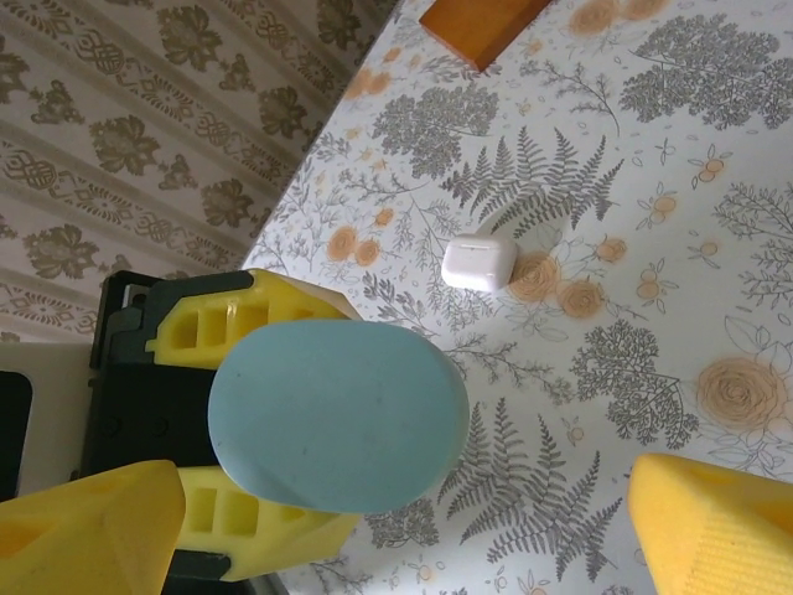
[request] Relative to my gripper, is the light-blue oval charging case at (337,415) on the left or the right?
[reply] left
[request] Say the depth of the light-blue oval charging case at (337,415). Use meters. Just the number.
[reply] 0.099
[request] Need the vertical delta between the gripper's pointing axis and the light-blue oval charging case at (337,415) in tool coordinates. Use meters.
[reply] up by 0.008
